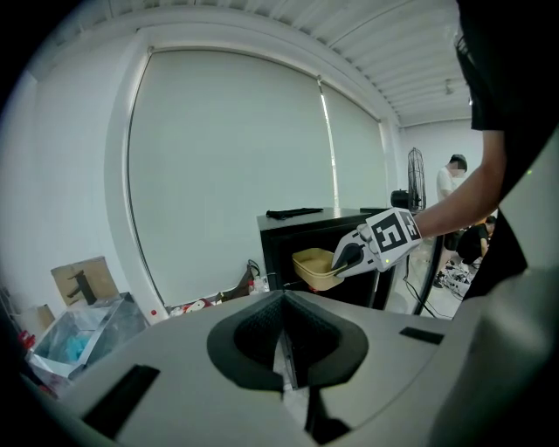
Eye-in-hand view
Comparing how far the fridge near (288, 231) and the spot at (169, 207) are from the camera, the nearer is the fridge near (288, 231).
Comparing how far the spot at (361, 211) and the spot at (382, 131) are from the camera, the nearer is the spot at (361, 211).
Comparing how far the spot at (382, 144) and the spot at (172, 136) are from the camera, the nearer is the spot at (172, 136).
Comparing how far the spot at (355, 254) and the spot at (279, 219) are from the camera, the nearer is the spot at (355, 254).
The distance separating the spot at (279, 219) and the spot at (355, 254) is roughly 233 millimeters.
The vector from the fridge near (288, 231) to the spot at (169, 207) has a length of 847 millimeters.
